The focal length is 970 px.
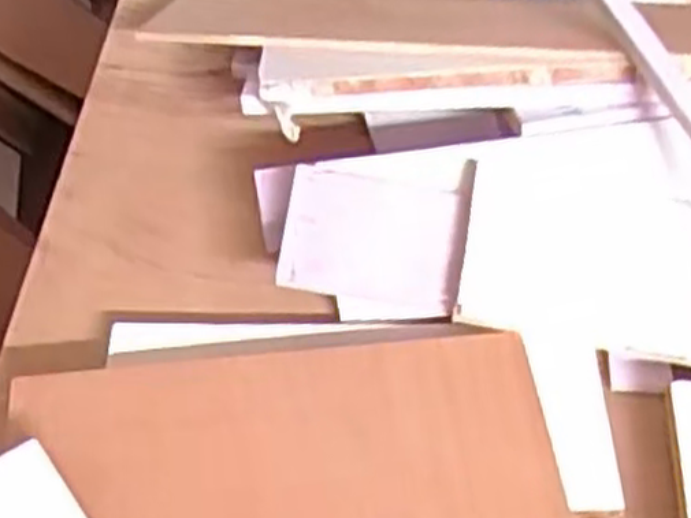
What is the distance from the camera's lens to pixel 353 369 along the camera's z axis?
74.7 cm

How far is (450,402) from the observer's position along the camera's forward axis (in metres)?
0.740

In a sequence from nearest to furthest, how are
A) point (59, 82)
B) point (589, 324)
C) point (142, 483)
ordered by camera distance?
point (142, 483)
point (589, 324)
point (59, 82)

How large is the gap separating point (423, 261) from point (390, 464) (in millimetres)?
177

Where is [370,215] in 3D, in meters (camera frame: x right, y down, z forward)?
(0.022, -0.036, 0.820)

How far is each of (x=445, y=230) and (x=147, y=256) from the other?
0.260 metres

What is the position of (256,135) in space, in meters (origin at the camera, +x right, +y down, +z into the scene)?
(-0.082, -0.115, 0.954)

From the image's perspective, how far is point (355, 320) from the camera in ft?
2.638

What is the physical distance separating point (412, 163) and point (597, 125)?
0.558 feet

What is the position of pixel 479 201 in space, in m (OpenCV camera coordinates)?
(0.113, -0.048, 0.820)

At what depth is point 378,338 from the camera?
0.799 metres

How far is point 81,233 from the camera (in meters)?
0.890

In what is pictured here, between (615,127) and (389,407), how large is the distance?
0.334 m

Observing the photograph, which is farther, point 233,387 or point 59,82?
point 59,82

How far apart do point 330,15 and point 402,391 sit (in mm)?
410

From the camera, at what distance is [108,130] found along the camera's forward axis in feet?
3.173

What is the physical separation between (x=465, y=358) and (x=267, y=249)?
0.207 m

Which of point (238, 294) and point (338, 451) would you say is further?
point (238, 294)

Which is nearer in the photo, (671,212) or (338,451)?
(338,451)

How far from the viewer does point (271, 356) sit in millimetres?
765

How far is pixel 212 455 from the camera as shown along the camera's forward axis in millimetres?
718

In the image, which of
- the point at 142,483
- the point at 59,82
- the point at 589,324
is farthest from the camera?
the point at 59,82

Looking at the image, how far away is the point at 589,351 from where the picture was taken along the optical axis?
785mm
